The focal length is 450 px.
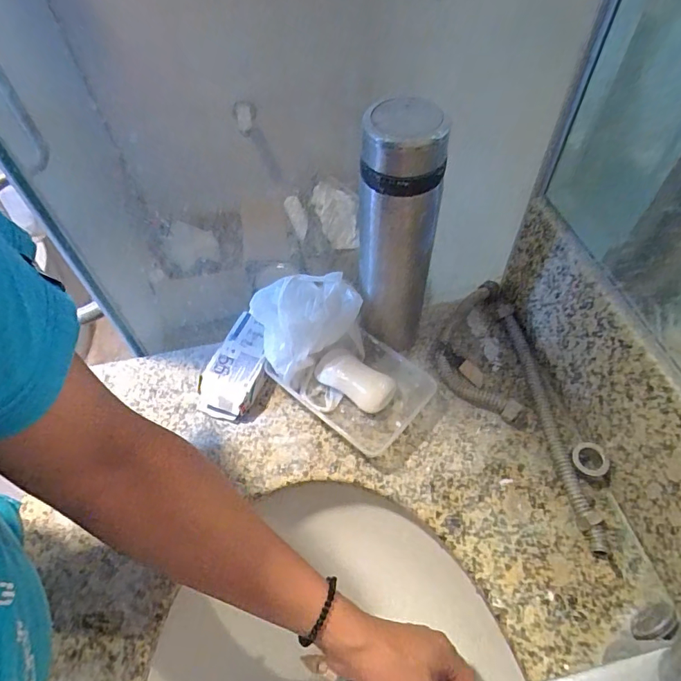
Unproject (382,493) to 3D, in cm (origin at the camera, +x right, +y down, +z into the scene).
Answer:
(4.3, 15.7, 46.8)

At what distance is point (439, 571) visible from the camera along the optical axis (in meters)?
0.490

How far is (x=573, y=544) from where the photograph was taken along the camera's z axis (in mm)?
427

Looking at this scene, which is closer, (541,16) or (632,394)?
(541,16)

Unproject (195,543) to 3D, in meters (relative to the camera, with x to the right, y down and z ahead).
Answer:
(-0.112, 0.157, 0.352)

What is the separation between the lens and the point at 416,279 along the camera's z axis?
1.512 feet

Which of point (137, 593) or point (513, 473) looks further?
point (513, 473)

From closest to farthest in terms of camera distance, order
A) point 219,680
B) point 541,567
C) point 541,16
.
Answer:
1. point 541,16
2. point 541,567
3. point 219,680

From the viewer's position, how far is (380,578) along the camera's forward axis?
51.2 cm

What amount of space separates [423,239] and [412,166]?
0.083 metres

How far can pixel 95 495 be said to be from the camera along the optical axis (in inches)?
13.08

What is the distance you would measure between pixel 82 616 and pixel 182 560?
5.67 inches

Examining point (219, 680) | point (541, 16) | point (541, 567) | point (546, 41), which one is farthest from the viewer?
point (219, 680)

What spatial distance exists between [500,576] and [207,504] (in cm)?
27.1

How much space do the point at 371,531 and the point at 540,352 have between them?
0.285 metres

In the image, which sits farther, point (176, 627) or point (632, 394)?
point (176, 627)

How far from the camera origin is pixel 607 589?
0.405 meters

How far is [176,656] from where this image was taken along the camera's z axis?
0.462m

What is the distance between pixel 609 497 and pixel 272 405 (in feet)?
1.196

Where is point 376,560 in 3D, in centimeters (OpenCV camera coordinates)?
(4.1, 24.9, 51.4)

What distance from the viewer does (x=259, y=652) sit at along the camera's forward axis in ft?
1.561

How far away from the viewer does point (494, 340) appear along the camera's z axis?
0.569 m

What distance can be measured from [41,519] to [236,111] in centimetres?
128.0
